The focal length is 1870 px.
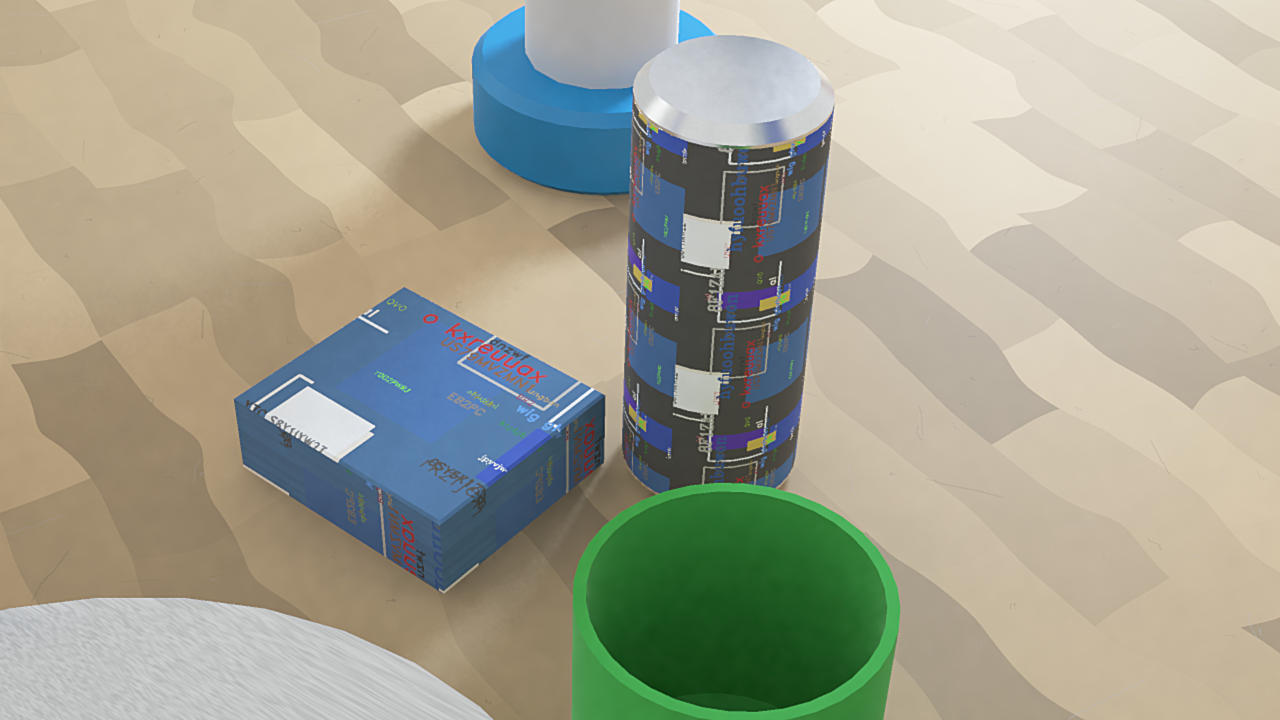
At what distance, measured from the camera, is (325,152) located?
27.45 inches

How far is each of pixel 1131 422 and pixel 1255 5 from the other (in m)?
0.299

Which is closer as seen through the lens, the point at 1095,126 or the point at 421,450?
the point at 421,450

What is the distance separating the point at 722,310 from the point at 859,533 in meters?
0.089

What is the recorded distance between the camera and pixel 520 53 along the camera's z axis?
2.260ft

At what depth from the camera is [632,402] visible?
1.781 ft

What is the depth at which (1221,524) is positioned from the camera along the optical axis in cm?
55.6

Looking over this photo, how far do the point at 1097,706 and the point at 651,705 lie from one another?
0.521 ft

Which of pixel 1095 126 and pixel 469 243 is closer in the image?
pixel 469 243

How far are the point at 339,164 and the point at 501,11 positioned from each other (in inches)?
5.13

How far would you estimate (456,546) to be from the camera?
518 millimetres

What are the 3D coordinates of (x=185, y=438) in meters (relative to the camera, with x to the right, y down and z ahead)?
(-0.139, 0.024, 0.572)

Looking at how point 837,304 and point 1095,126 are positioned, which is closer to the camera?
point 837,304

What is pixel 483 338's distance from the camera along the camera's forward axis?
22.38 inches

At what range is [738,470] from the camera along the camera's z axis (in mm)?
540

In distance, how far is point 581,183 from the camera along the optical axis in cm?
67.3

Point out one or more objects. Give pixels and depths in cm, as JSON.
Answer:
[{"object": "box", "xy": [422, 435], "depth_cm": 53.3}]

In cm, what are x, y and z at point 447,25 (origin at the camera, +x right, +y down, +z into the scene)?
(-8.0, -13.9, 77.4)
